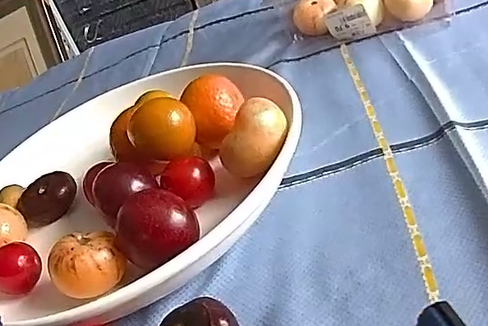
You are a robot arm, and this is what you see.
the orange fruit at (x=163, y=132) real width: 4.0 centimetres
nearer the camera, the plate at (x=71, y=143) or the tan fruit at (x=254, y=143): the tan fruit
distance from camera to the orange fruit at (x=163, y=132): 28.7 centimetres
